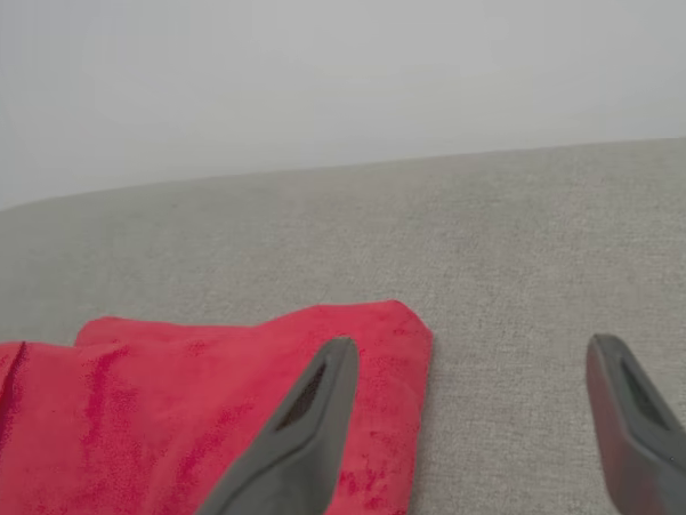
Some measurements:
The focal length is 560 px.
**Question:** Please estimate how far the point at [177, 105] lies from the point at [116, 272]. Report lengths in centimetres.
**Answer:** 37.2 cm.

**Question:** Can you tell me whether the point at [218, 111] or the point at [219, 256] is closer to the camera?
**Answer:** The point at [219, 256].

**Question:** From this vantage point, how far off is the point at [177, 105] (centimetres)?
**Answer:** 75.8 cm.

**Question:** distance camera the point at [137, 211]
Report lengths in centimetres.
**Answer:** 55.4 cm.

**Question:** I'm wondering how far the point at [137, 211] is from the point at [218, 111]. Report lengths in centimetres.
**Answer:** 23.3 cm.

